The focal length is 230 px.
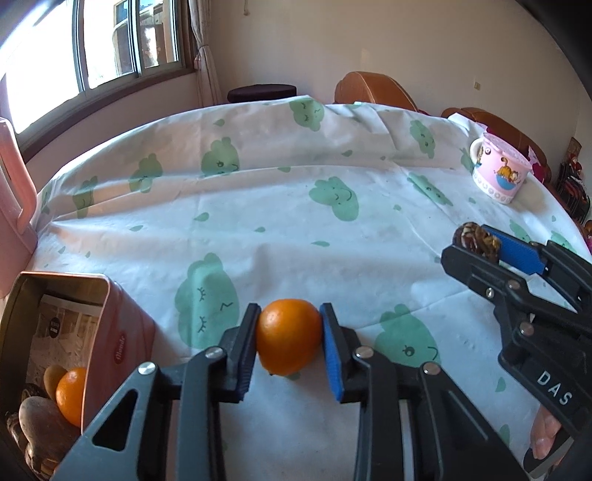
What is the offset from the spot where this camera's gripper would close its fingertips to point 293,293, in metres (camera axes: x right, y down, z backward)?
(0.002, -0.010, -0.009)

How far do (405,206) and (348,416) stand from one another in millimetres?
187

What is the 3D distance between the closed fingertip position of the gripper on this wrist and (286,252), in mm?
44

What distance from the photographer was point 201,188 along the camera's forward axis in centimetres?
20.9

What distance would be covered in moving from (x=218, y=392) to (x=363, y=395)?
49mm

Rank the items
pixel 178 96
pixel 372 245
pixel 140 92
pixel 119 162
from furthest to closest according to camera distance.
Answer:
pixel 178 96 > pixel 140 92 > pixel 119 162 > pixel 372 245

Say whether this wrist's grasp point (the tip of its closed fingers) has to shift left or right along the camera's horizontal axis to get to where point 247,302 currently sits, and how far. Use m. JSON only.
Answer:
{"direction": "left", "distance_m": 0.025}

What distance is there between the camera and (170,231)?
0.170 meters

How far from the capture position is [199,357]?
0.072 metres

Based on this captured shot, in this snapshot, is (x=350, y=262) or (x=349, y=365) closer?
(x=349, y=365)

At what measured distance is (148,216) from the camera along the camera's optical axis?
0.599 ft

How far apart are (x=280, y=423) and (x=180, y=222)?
0.170m

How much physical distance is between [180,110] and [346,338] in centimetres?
204.6

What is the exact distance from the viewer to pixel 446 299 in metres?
0.132

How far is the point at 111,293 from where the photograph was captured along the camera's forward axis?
0.280 feet

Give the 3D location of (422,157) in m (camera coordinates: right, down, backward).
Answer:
(0.188, -0.135, -0.260)

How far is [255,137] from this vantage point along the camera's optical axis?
0.767 ft

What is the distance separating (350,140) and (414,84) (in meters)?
2.364

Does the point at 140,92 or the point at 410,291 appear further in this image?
the point at 140,92

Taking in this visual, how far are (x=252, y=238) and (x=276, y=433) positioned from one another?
0.130 meters

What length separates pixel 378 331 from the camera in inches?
4.83

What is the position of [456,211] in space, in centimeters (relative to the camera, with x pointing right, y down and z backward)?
(18.7, -4.7, -20.0)

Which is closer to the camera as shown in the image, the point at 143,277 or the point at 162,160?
the point at 143,277

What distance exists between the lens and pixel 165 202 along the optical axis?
19.6cm

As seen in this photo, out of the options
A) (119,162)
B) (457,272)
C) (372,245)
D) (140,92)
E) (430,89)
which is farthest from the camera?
(430,89)

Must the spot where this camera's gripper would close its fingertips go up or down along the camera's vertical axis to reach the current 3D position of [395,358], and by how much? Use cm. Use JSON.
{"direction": "down", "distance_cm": 2.6}

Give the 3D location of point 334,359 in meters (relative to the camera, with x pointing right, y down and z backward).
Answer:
(0.017, 0.040, -0.079)
